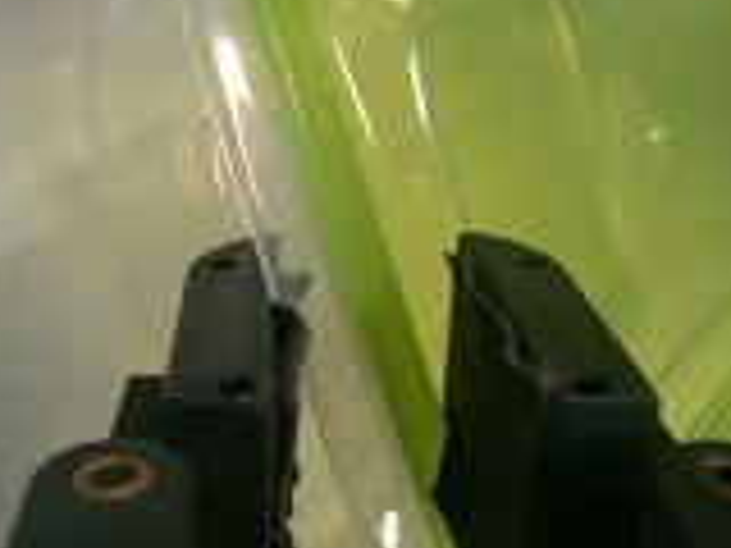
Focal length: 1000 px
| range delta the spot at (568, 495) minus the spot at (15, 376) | -52 millimetres |
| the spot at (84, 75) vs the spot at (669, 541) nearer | the spot at (669, 541) |
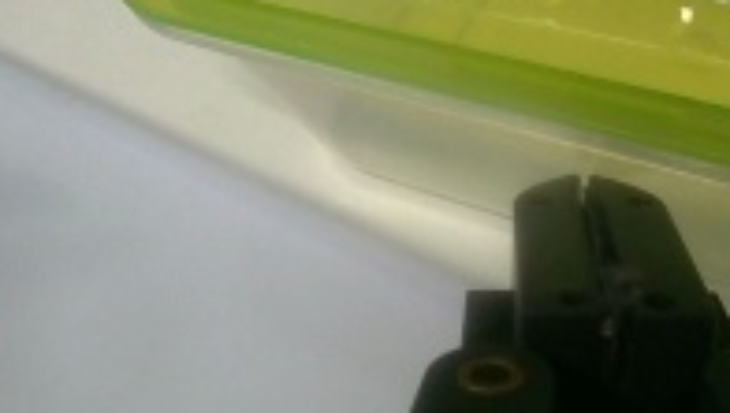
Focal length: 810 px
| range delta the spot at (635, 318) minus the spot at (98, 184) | -121 millimetres |
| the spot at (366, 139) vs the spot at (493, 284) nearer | the spot at (493, 284) |
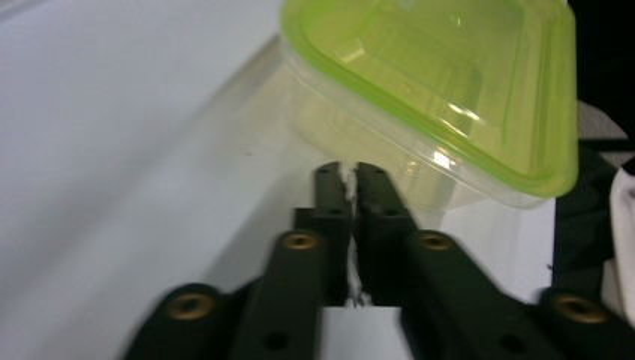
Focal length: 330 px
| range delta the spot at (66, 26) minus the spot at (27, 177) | 31 millimetres |
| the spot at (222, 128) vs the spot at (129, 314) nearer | the spot at (129, 314) |
